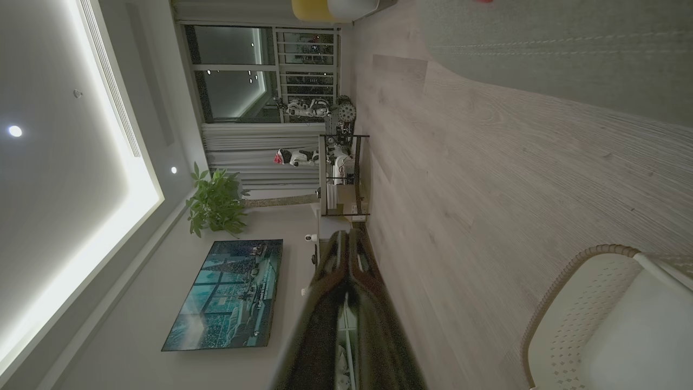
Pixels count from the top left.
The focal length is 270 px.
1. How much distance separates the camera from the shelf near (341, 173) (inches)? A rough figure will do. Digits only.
124
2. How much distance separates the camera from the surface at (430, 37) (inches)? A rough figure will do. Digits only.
18
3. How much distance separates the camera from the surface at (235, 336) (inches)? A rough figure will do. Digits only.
81
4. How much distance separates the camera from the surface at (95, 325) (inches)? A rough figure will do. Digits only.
87
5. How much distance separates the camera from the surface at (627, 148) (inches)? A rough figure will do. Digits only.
16
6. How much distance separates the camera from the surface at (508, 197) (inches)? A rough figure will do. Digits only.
28
